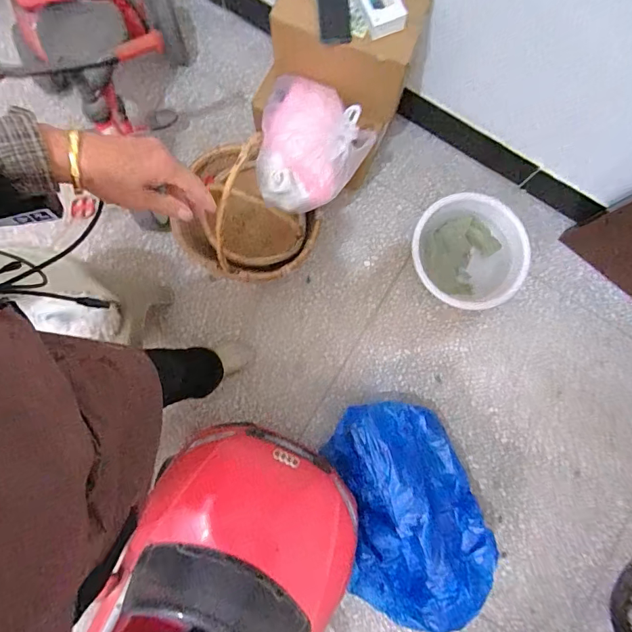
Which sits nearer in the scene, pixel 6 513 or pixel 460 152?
pixel 6 513

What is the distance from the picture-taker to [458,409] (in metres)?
1.270

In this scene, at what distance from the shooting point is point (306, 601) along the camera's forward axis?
93.9 cm

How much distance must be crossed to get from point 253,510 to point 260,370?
1.352 ft

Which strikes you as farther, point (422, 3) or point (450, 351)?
point (450, 351)

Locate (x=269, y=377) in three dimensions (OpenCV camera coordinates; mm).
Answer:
(-141, 188, 1260)

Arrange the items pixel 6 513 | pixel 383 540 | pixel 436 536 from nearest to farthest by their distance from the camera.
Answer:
pixel 6 513
pixel 436 536
pixel 383 540

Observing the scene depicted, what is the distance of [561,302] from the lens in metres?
1.339

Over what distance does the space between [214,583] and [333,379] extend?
600mm

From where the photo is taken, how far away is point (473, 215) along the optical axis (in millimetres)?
1266

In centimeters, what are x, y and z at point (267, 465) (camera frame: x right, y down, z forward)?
(-11.8, 36.4, 100.9)

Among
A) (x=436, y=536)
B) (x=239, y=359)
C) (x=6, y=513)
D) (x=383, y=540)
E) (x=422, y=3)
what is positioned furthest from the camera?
(x=239, y=359)

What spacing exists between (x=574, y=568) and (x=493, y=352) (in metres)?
0.657

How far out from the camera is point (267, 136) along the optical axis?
3.358 ft

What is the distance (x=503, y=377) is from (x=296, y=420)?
654mm

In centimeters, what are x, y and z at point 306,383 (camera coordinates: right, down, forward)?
(-3.0, 20.4, 126.1)

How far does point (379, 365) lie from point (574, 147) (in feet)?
2.792

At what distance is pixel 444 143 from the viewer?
1.393 meters

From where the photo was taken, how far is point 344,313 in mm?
1314

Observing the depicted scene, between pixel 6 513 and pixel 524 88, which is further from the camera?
pixel 524 88

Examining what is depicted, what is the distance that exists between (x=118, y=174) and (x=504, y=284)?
3.733 ft

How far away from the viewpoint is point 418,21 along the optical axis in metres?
0.923

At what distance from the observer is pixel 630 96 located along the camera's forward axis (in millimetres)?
1062
